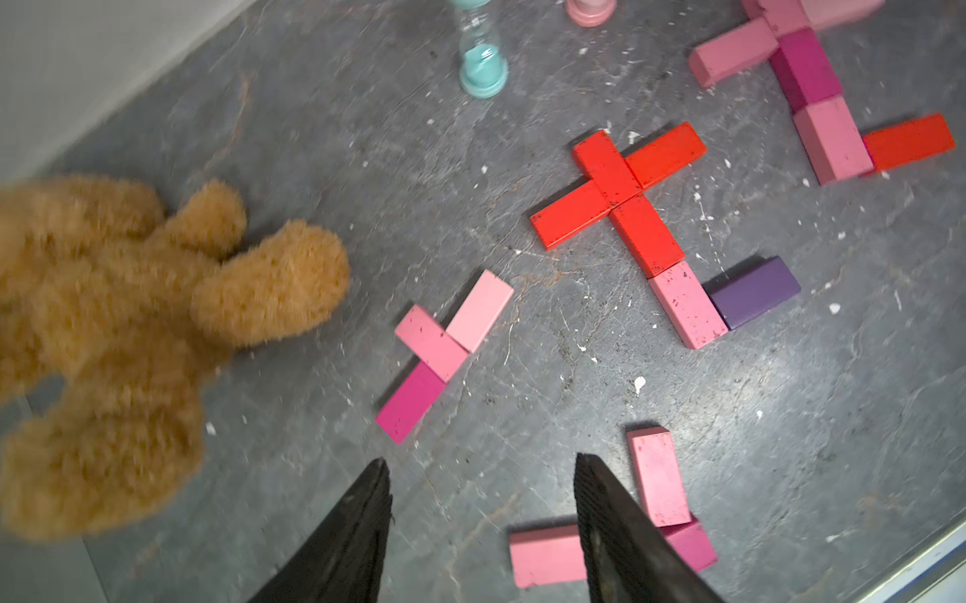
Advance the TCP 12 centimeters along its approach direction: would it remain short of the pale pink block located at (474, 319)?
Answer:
yes
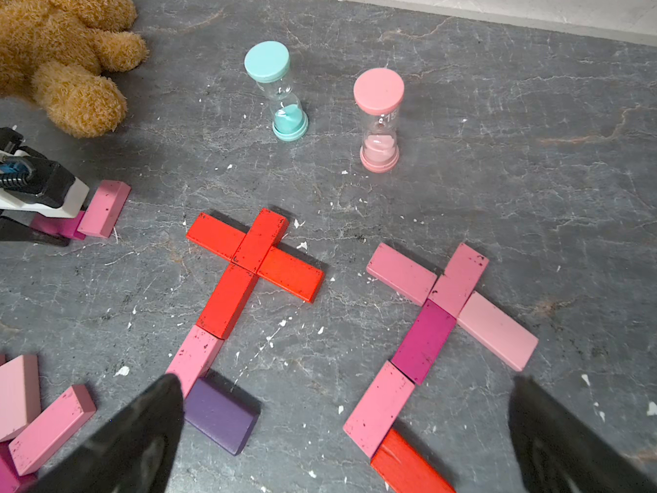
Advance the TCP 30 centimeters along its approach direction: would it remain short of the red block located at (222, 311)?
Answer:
no
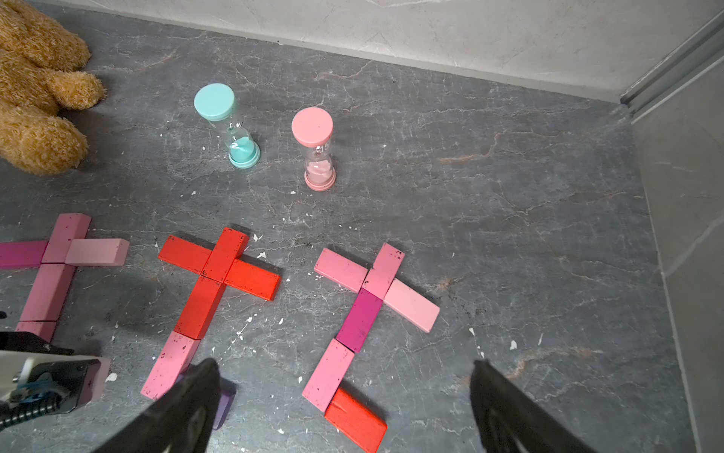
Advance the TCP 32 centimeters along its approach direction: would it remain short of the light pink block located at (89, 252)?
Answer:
no
